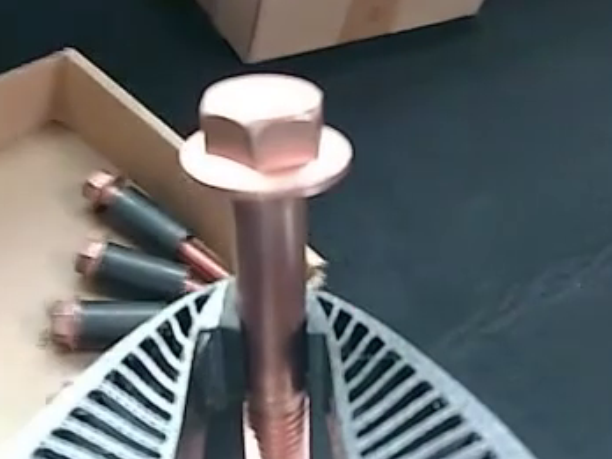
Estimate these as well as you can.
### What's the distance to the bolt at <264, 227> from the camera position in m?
Roughly 0.10 m

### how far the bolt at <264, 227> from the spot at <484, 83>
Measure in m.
Roughly 0.43 m

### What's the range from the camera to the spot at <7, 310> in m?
Roughly 0.30 m

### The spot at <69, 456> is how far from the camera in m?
Roughly 0.09 m

